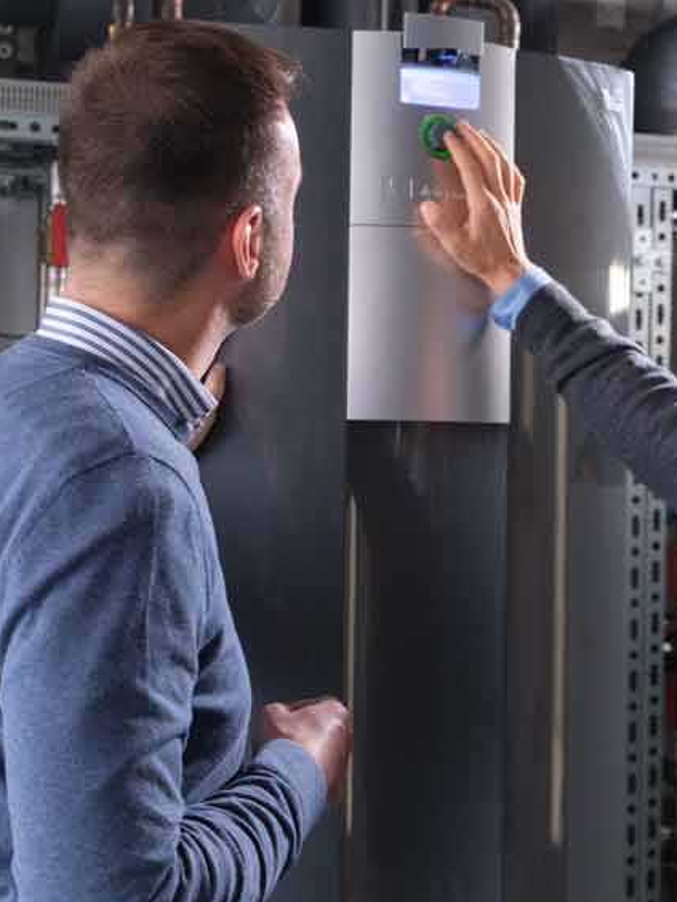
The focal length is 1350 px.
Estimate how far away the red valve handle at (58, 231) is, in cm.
217.8
